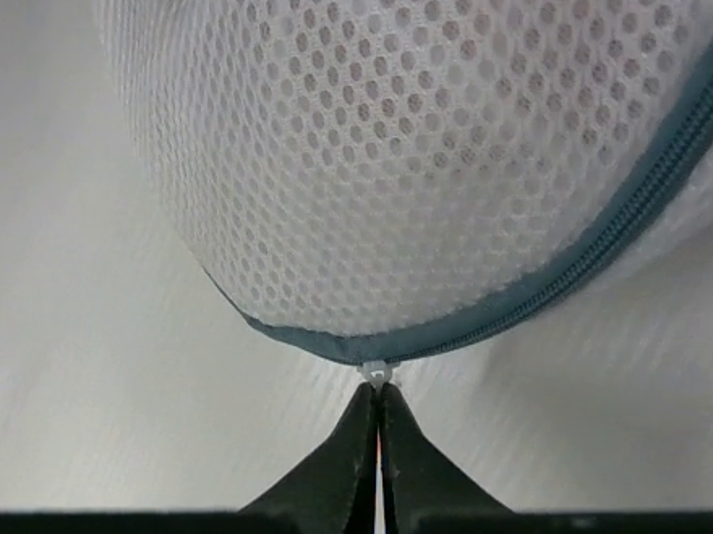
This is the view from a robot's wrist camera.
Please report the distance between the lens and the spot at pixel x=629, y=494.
6 inches

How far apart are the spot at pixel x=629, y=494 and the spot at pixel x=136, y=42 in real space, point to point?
7 inches

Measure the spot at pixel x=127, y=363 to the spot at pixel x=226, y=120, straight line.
5 inches

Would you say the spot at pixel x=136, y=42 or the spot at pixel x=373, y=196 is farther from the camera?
The spot at pixel x=136, y=42

